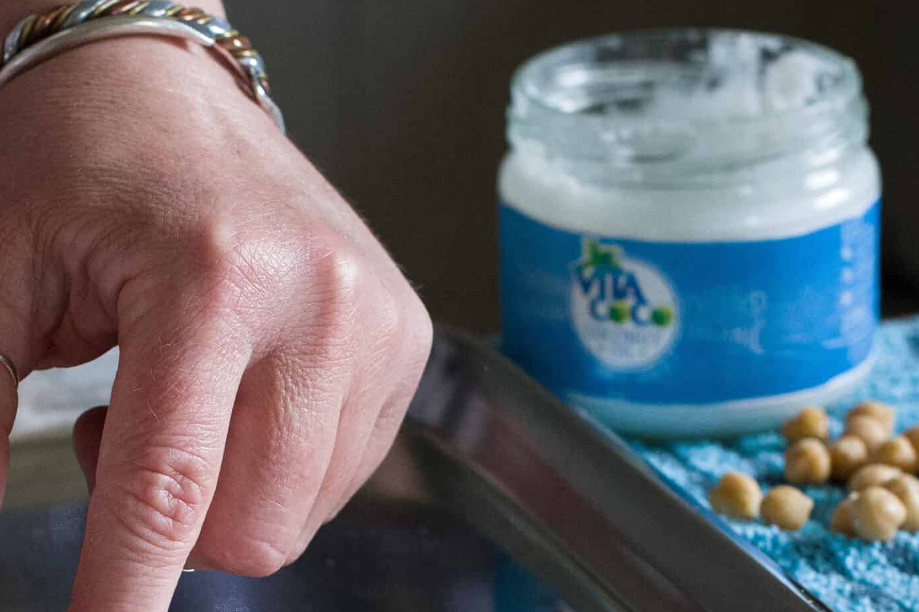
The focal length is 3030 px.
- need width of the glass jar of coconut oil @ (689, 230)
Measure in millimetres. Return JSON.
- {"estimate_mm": 90}
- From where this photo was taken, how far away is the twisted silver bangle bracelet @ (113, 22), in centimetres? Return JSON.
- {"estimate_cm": 58.6}
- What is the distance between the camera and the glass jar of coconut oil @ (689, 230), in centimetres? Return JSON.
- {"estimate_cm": 69.4}
